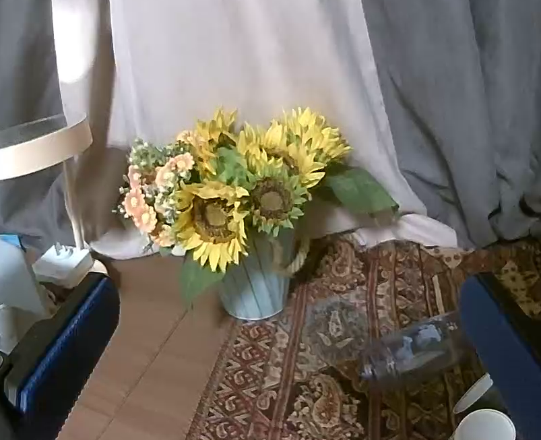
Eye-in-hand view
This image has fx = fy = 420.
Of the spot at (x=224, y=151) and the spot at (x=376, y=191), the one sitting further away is the spot at (x=376, y=191).
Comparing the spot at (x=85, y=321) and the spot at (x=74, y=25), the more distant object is the spot at (x=74, y=25).
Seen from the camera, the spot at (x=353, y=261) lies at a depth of 0.675 m.
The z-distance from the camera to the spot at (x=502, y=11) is 0.395 m.
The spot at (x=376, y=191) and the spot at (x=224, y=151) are 0.220 m apart.
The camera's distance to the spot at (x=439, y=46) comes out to 0.443 m.
